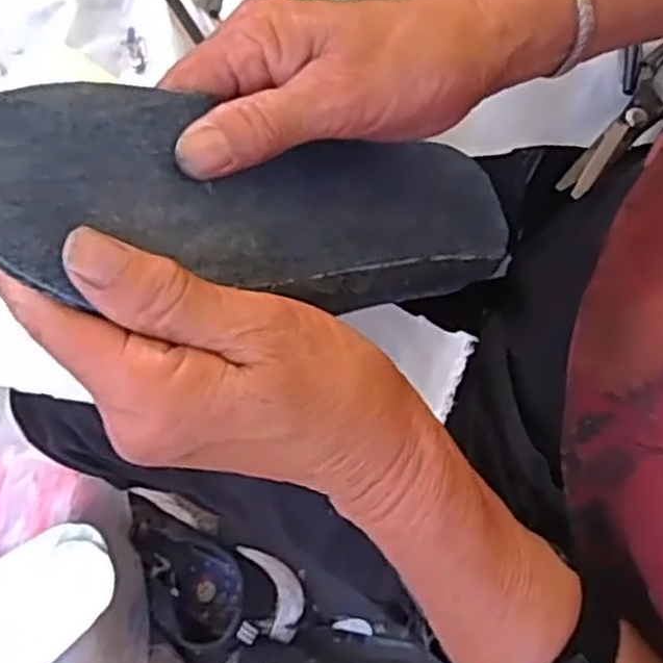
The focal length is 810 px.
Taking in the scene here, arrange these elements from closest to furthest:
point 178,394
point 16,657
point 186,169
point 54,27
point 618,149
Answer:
1. point 178,394
2. point 186,169
3. point 618,149
4. point 16,657
5. point 54,27

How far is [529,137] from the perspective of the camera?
1.477 feet

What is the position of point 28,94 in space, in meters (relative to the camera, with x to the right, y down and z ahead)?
(-0.088, -0.070, 0.242)

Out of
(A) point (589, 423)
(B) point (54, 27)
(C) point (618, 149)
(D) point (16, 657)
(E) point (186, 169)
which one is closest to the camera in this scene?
(E) point (186, 169)

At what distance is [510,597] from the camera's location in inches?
10.54

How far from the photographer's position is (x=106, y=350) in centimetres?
23.3

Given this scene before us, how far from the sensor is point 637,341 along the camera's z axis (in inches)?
12.38

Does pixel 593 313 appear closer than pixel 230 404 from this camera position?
No

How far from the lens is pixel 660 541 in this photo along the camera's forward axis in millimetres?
273

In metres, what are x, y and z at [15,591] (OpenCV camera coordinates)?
(-0.267, 0.219, 0.759)

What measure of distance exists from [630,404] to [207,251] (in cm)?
17.1

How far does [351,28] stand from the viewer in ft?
0.879

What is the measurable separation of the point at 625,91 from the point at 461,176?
13.3 centimetres

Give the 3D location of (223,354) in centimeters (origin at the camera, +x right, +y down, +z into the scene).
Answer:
(-3.0, 0.6, 23.9)

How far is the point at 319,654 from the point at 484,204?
1.834 feet

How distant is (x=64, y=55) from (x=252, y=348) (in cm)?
81.3

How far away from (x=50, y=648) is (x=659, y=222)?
638 millimetres

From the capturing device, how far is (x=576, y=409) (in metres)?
0.349

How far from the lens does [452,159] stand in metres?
0.398

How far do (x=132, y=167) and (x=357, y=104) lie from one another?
0.251ft

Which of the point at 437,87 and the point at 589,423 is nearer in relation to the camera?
the point at 437,87

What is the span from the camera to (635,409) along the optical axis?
306 millimetres

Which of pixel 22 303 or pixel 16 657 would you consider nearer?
pixel 22 303
